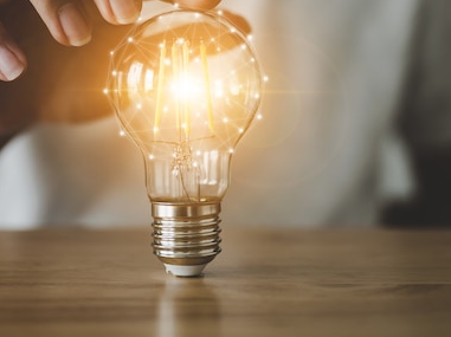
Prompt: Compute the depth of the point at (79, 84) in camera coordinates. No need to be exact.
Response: 0.55 meters

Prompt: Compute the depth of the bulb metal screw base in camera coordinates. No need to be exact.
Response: 0.40 meters

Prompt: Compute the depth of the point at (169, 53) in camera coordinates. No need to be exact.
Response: 0.43 meters

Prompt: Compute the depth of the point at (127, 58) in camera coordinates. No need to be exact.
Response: 0.43 meters

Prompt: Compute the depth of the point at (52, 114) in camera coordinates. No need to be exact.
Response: 0.56 meters

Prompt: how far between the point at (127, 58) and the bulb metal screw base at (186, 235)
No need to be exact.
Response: 0.08 meters

